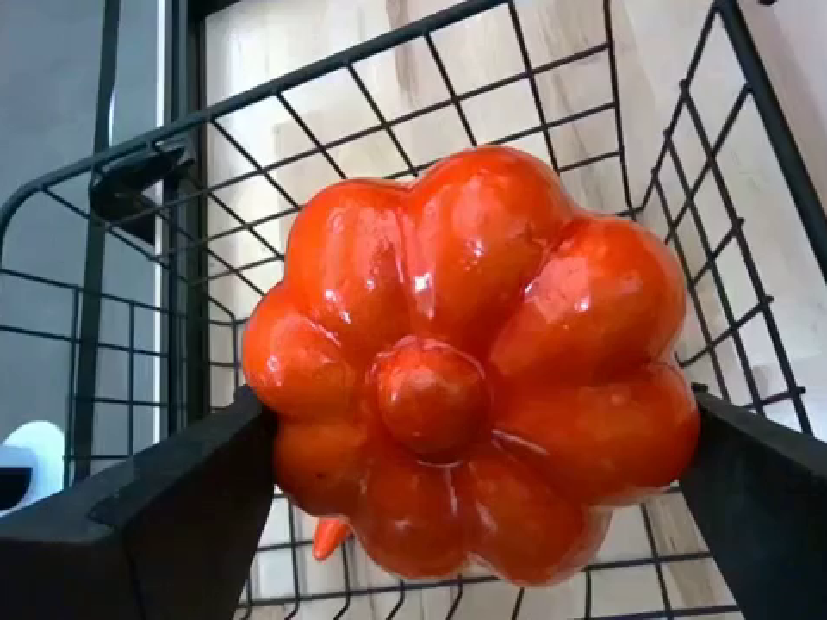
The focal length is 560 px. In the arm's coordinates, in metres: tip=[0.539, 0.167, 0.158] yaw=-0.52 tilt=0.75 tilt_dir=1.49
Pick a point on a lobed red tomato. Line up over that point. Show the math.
Lobed red tomato: at (472, 353)
Spot straight below the gripper: (478, 413)
Offset right in the picture ≈ 0.007 m
Offset up in the picture ≈ 0.005 m
Picture right, in the arm's axes = (cos(yaw), sin(yaw)) = (cos(-0.52), sin(-0.52)) = (0.868, -0.497)
Picture up, in the arm's axes = (-sin(yaw), cos(yaw)) = (0.497, 0.868)
Move = offset right × picture right + offset up × picture up = 0.007 × (0.868, -0.497) + 0.005 × (0.497, 0.868) = (0.009, 0.001) m
New position = tip + move = (0.539, 0.167) + (0.009, 0.001) = (0.548, 0.168) m
Length of the move = √(0.009² + 0.001²) = 0.009 m
Lined up already (within 0.02 m)? 0.009 < 0.02, so yes
